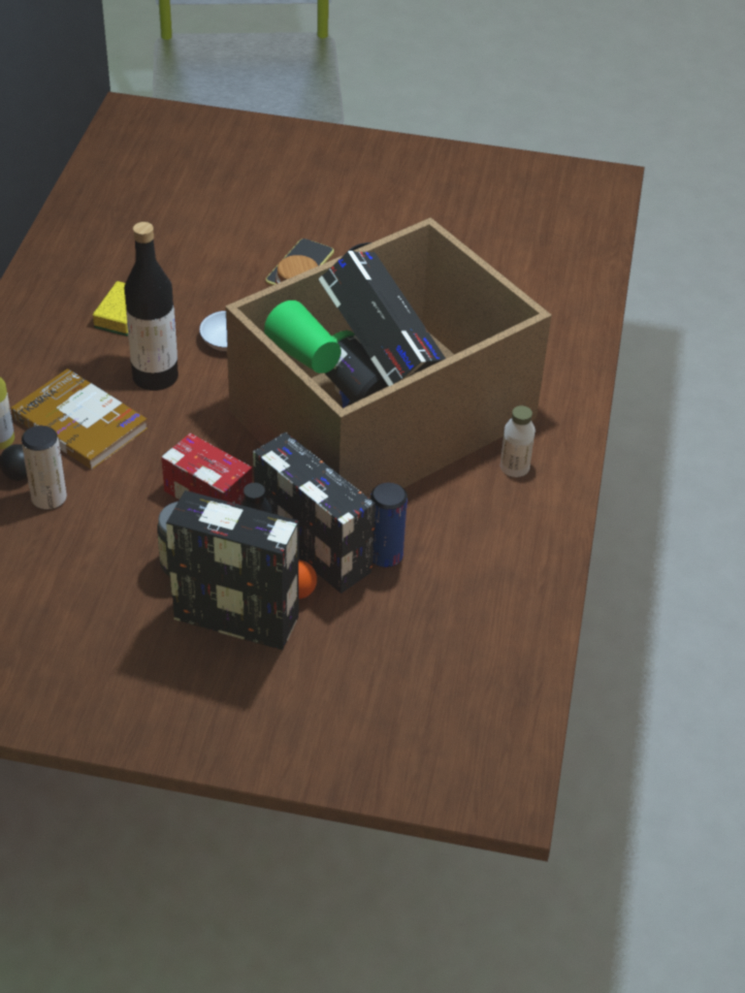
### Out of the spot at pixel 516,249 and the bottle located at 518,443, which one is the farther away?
The spot at pixel 516,249.

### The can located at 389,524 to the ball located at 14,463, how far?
0.59 m.

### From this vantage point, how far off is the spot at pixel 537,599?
2.37 m.

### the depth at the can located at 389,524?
2.33 m.

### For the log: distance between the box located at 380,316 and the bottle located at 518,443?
0.30 m.

